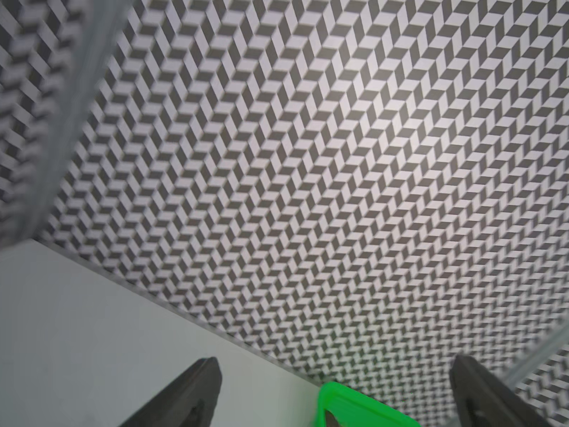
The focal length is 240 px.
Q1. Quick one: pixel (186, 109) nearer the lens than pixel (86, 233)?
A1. Yes.

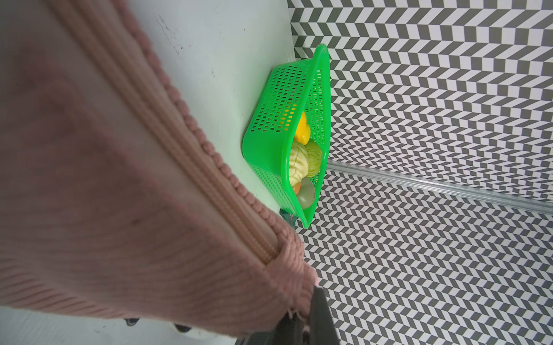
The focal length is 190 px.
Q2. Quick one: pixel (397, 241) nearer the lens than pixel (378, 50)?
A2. No.

